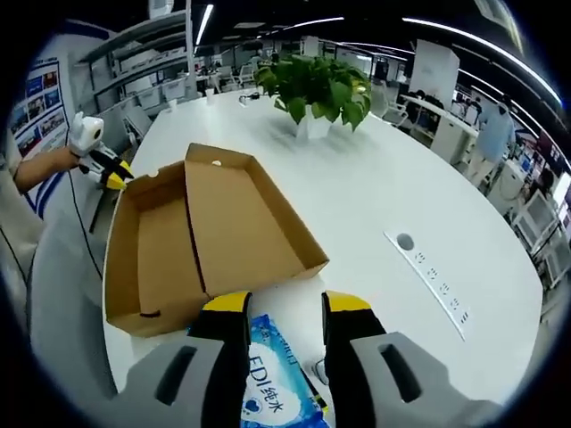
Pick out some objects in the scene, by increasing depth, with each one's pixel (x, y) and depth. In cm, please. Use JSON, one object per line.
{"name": "brown cardboard box", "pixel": [211, 223], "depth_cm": 24.5}
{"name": "green potted plant", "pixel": [317, 91], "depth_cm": 42.7}
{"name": "white paper cup", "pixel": [210, 92], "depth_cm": 113.1}
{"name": "office chair", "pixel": [396, 114], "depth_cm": 201.7}
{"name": "office chair", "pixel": [246, 71], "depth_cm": 403.3}
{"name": "office chair", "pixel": [229, 84], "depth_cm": 422.4}

